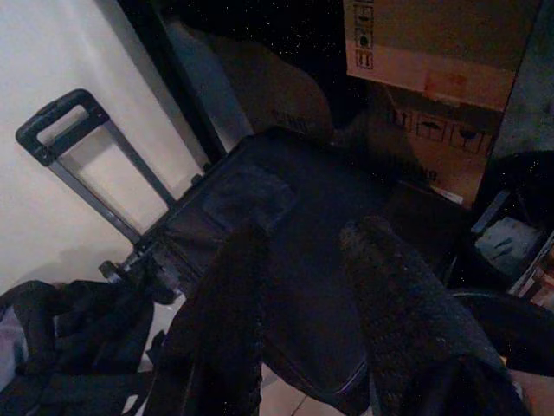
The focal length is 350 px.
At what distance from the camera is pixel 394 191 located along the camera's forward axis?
0.56 m

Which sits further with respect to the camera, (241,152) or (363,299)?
(241,152)

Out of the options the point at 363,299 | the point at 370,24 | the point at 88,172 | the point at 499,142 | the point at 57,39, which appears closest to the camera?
the point at 363,299

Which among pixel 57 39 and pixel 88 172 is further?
pixel 88 172

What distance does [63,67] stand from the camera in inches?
23.76

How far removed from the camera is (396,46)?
1.225 ft

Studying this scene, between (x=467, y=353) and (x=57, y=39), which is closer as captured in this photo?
(x=467, y=353)

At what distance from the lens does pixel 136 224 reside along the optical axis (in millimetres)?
815

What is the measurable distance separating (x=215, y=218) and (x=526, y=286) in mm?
469

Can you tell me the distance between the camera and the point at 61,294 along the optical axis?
63.1 cm

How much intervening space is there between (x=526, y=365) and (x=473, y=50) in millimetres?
392

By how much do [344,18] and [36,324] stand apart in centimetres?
60.5

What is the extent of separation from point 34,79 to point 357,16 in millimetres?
532

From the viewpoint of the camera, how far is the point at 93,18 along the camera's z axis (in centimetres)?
61.1

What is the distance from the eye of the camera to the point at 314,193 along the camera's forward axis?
60.4cm

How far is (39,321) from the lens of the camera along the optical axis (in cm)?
53.6

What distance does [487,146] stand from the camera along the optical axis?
453 millimetres

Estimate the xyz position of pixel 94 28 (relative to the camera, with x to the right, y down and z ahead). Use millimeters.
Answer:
(-325, -317, 617)

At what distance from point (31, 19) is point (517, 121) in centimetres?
68.2

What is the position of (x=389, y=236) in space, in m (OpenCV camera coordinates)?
(0.026, 0.007, 0.084)

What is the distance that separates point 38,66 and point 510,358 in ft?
2.73

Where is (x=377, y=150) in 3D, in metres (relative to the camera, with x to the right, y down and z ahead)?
(0.167, -0.098, 0.598)

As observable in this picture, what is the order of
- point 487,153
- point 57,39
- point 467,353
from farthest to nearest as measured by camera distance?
1. point 57,39
2. point 487,153
3. point 467,353
